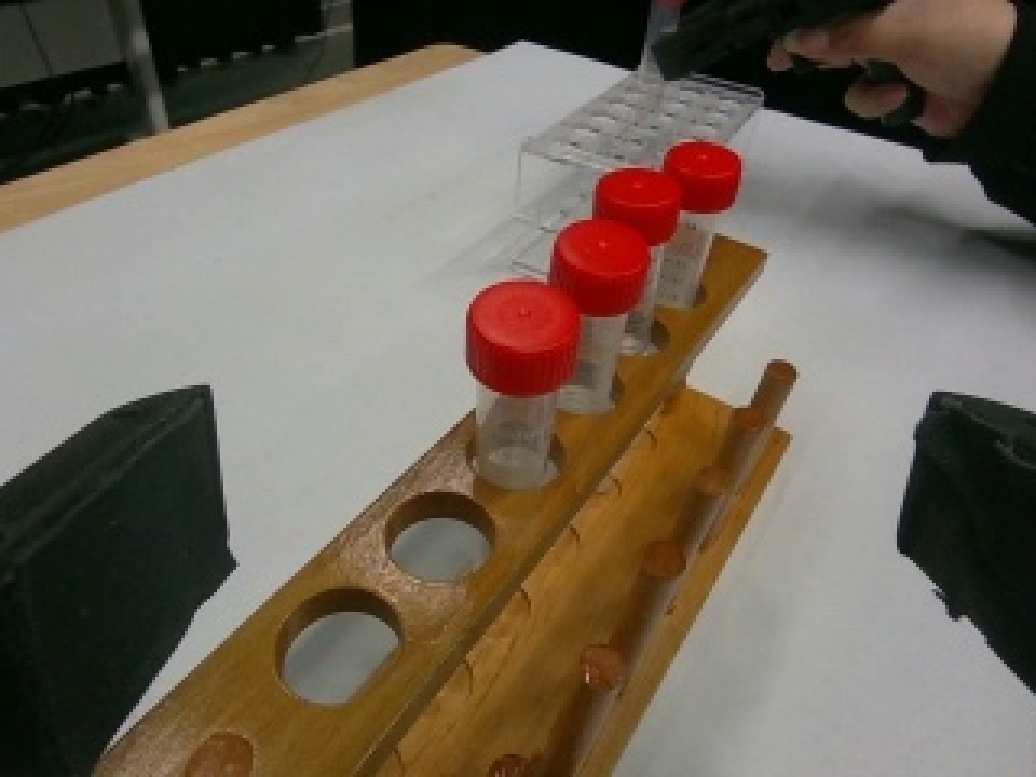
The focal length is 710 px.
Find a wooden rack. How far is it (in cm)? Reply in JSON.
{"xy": [513, 687], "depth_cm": 19.4}
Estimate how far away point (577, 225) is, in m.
0.152
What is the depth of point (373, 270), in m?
0.375
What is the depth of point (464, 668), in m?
0.199
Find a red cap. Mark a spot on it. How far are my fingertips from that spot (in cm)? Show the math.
Where the fingertips would meet: pixel (555, 436), depth ≈ 11.4 cm
Red cap: pixel (522, 315), depth ≈ 12.7 cm
Forward = object depth - fingertip depth = 12.7 - 11.4 = 1.3 cm
Right of the fingertips ≈ -0.5 cm
Down from the fingertips ≈ -2.1 cm
Distance = √(forward² + right² + down²) = √(1.3² + (-0.5)² + (-2.1)²) = 2.5 cm
